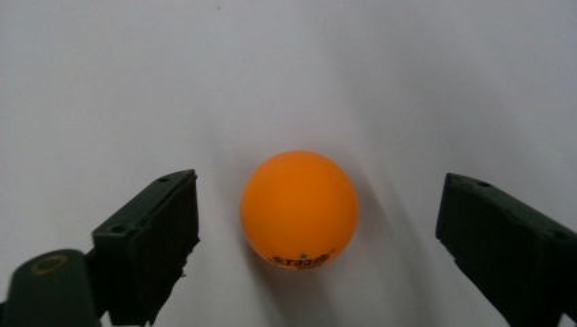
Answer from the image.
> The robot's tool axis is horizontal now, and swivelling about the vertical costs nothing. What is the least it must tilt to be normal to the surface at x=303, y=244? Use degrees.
67
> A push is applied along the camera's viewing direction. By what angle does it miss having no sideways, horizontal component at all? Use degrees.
11
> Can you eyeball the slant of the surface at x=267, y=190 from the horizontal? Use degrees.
32
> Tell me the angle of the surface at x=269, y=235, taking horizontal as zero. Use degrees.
32
